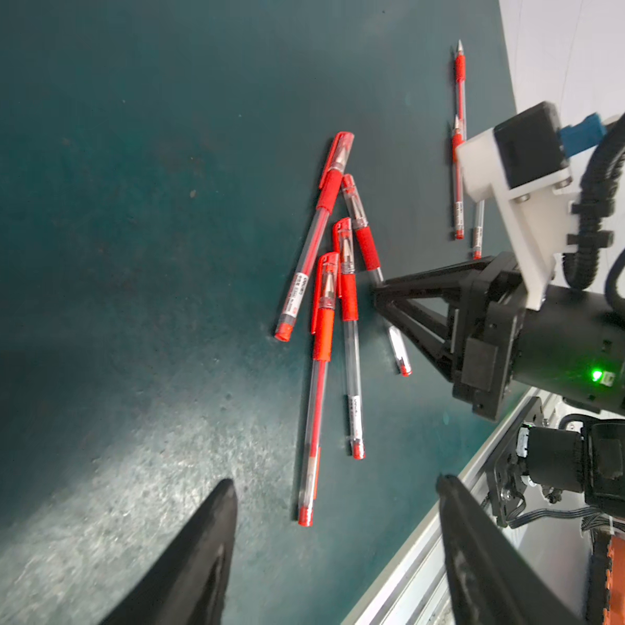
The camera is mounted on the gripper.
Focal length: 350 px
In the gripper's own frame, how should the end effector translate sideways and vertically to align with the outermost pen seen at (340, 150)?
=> right: 2 millimeters, up: 67 millimeters
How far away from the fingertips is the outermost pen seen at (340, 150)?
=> ~203 millimeters
